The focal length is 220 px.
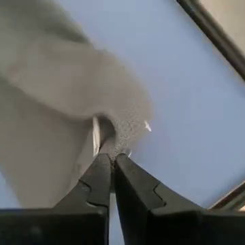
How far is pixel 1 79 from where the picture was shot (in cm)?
37.8

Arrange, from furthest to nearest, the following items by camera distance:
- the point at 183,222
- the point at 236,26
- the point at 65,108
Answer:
1. the point at 236,26
2. the point at 65,108
3. the point at 183,222

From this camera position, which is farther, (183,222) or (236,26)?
(236,26)

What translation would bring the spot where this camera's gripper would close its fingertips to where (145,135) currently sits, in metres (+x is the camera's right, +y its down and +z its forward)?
(0.044, 0.005, 0.301)

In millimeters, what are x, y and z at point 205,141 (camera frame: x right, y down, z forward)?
(147, 35, 421)

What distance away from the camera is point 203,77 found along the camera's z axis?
0.44m

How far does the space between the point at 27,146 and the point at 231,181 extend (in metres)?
0.37

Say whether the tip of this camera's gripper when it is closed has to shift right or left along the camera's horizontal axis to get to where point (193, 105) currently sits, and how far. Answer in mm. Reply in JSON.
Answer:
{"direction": "right", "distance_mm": 134}

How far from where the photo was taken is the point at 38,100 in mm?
373

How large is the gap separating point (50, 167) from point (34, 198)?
0.207 ft

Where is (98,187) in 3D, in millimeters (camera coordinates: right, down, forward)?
(-8, 20, 69)

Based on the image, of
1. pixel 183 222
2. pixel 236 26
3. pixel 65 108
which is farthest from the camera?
pixel 236 26

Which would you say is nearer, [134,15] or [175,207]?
[175,207]

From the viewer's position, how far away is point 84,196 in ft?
0.21

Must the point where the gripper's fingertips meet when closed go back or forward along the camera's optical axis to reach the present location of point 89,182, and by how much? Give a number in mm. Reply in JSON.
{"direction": "back", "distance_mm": 37}

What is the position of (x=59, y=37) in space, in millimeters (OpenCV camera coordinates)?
(-114, -154, 389)

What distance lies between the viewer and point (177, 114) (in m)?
0.42

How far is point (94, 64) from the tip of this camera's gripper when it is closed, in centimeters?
29.8

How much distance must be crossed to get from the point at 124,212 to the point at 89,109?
0.29m

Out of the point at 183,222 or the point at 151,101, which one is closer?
the point at 183,222

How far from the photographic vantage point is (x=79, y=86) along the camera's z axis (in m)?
0.37

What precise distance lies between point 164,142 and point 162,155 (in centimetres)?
2.4

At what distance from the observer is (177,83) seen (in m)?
0.43

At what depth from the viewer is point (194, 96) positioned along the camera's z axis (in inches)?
17.01

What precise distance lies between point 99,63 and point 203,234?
1.204 feet

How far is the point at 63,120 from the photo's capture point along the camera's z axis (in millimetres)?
377

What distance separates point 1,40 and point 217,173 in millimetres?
460
